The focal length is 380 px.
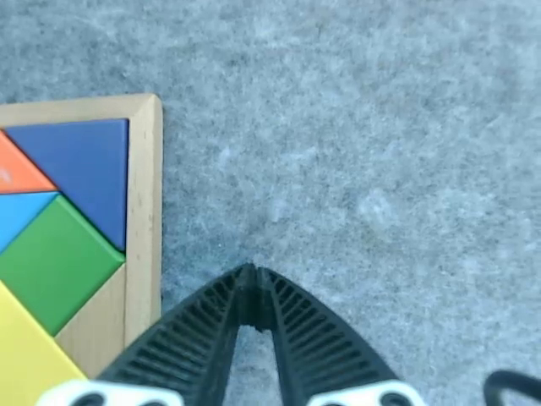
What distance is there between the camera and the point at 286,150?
0.142 meters

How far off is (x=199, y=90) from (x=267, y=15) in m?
0.040

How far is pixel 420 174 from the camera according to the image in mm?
137

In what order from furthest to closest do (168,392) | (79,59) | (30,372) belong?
(79,59) → (30,372) → (168,392)

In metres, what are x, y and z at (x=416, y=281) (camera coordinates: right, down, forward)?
(0.047, 0.027, 0.132)

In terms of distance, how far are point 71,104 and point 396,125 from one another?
12.1cm

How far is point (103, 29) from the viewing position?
15.6cm

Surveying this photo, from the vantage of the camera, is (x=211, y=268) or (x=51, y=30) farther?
(x=51, y=30)

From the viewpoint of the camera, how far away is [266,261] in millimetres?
136

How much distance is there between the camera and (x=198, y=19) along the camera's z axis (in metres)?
0.153

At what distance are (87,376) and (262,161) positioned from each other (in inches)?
3.72

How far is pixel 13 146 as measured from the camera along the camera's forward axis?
141mm

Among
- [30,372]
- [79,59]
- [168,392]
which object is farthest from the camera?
[79,59]

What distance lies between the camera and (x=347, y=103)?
0.143m

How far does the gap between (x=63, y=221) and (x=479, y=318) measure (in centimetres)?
14.7

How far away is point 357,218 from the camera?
136mm

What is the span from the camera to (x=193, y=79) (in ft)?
0.488

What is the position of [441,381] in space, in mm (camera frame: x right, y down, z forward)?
(53, 59, 127)

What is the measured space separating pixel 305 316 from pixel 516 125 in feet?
0.340

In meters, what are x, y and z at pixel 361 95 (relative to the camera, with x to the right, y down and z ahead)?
(0.030, -0.040, 0.143)

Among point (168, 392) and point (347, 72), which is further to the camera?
point (347, 72)

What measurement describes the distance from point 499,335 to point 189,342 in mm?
103
